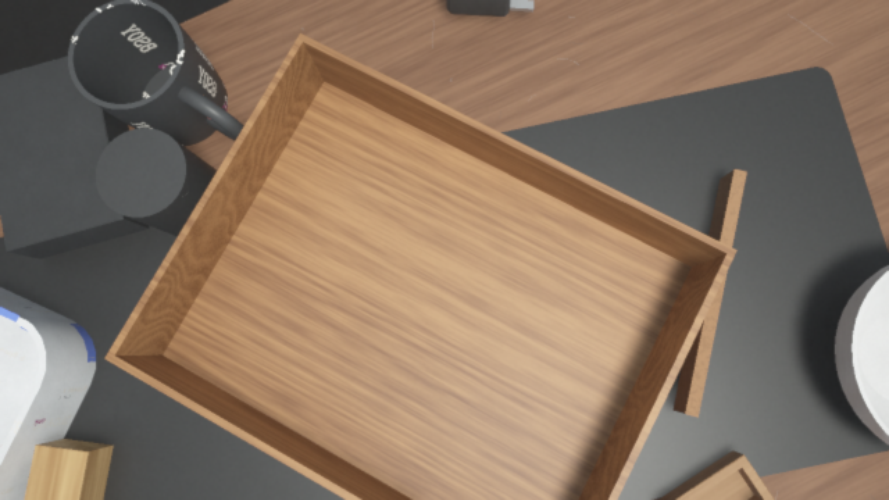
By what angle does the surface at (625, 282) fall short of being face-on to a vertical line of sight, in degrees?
0
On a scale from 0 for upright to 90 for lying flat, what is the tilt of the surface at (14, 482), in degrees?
0
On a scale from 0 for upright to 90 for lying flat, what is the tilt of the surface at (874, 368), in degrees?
90
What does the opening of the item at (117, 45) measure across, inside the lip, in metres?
0.065
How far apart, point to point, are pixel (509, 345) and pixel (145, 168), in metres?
0.253
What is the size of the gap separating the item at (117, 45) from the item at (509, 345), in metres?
0.004
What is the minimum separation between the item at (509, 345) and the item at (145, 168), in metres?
0.010
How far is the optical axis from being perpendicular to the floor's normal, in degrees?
81
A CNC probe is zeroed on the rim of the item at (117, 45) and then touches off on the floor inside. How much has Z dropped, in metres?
0.076
